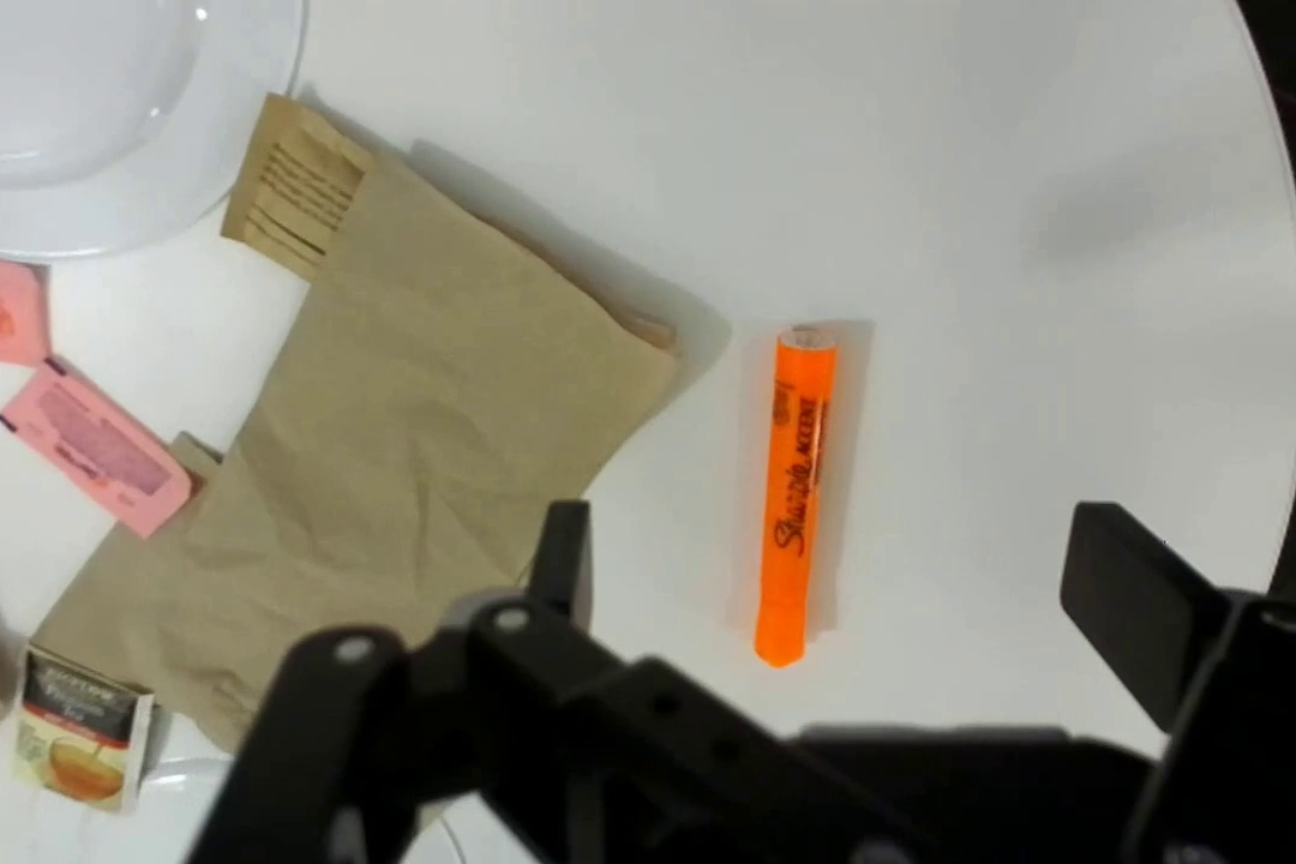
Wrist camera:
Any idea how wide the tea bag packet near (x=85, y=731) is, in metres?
roughly 0.05 m
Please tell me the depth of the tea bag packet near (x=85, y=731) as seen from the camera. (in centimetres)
roughly 33 cm
